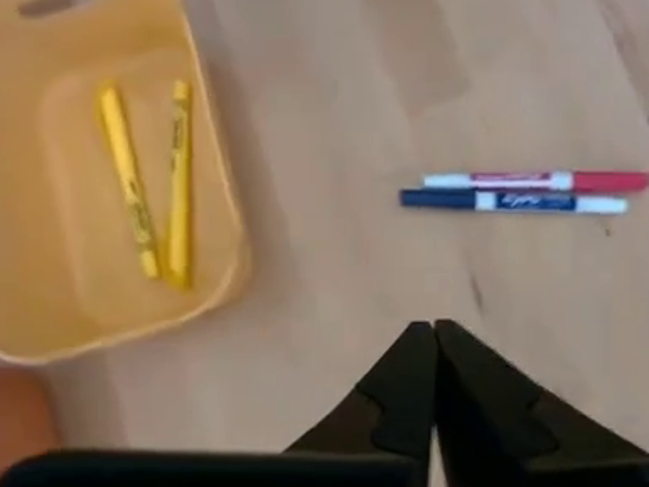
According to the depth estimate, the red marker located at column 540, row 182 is 32.0 centimetres from the camera.
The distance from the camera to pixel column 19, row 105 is 37.3 centimetres.
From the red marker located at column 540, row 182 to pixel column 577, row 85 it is 7.2 centimetres.
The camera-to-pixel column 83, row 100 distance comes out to 38.6 centimetres.
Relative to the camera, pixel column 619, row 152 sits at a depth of 32.3 centimetres.
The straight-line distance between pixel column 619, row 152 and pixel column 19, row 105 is 38.5 centimetres.
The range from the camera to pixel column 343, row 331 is 33.9 centimetres.
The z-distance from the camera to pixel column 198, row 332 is 35.6 centimetres.
